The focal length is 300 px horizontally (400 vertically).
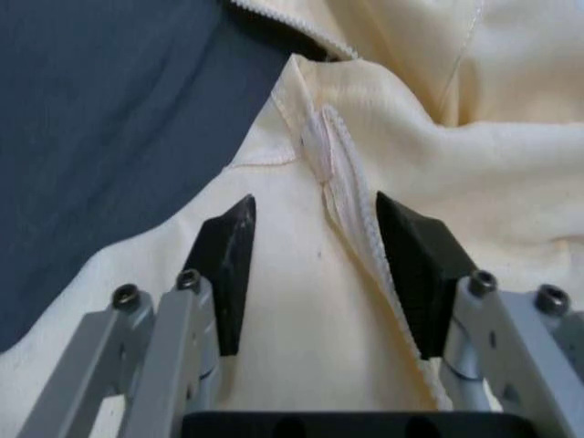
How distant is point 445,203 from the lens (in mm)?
152

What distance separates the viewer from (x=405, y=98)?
5.86 inches

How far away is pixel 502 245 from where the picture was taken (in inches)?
5.91

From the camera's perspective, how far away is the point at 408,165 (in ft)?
0.493

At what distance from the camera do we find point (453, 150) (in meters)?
0.144

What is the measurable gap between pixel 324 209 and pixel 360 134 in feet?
0.114

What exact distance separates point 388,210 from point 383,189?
2.6 cm

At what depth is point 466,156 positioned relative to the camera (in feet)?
0.473

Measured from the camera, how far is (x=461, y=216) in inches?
5.98

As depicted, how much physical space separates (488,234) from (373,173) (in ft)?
0.207

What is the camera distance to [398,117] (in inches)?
5.78

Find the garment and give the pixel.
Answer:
(511, 165)

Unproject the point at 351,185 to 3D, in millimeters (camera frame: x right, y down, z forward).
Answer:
(31, -13, 149)

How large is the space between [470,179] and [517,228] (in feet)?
0.105

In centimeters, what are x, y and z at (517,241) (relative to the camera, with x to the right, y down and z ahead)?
(11.7, 0.8, 14.9)
